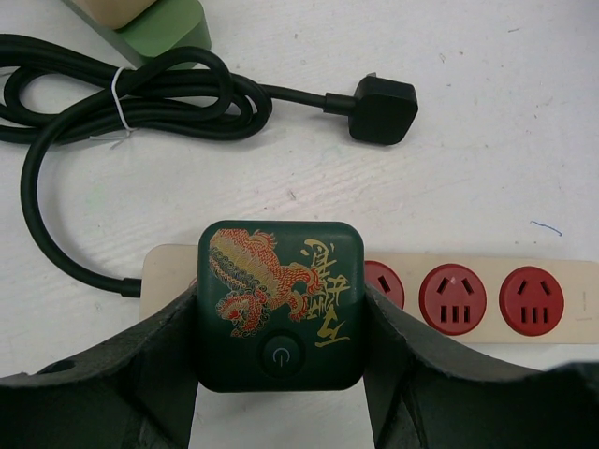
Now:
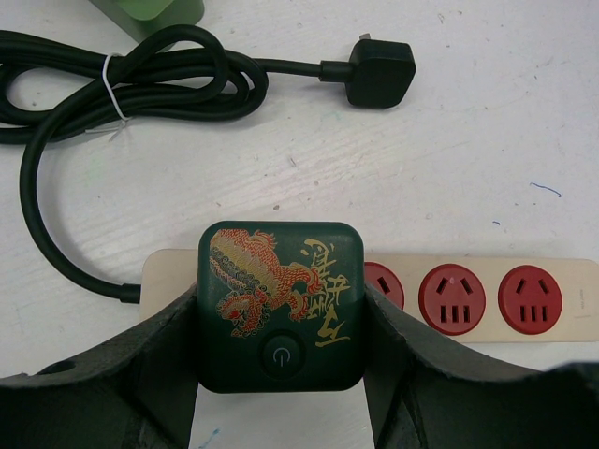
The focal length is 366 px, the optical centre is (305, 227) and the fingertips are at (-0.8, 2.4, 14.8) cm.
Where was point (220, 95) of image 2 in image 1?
[223, 116]
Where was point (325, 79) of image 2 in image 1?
[328, 110]
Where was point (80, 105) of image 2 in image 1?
[87, 112]
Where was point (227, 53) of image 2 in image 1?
[233, 77]
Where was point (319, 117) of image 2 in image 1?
[320, 151]
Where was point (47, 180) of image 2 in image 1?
[48, 181]
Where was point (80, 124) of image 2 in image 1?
[84, 130]
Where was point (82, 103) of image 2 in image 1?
[89, 110]
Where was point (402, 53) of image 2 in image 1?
[406, 93]
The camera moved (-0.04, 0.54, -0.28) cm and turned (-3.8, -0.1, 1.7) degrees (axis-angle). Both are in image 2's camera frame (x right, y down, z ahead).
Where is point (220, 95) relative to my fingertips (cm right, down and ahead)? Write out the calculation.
In image 1: (223, 116)
Lens distortion: small
Without the rotation = (223, 116) rotated by (3.8, 0.1, -1.7) degrees = (218, 92)
Disparity in y = 92 − 95 = -3 px, too small to triangulate
Depth ≈ 20.5 cm
Right of the camera = (x − centre x) × depth ÷ focal length = (220 − 305) × 20.5 ÷ 366 = -4.8 cm
Down from the camera = (y − centre y) × depth ÷ focal length = (95 − 227) × 20.5 ÷ 366 = -7.4 cm
Offset = (right, down, depth) − fingertips = (-4.8, -7.4, 20.5) − (-0.8, 2.4, 14.8) = (-4.0, -9.8, 5.7) cm
Would closing now pinch that exact spot? no
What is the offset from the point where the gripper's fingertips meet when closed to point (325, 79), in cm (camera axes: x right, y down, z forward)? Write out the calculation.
In image 1: (328, 110)
Lens distortion: small
Without the rotation = (328, 110) rotated by (3.8, 0.1, -1.7) degrees = (325, 82)
Disparity in y = 82 − 79 = 3 px, too small to triangulate
Depth ≈ 20.8 cm
Right of the camera = (x − centre x) × depth ÷ focal length = (325 − 305) × 20.8 ÷ 366 = 1.1 cm
Down from the camera = (y − centre y) × depth ÷ focal length = (79 − 227) × 20.8 ÷ 366 = -8.4 cm
Offset = (right, down, depth) − fingertips = (1.1, -8.4, 20.8) − (-0.8, 2.4, 14.8) = (1.9, -10.8, 6.0) cm
Would closing now pinch that exact spot? no
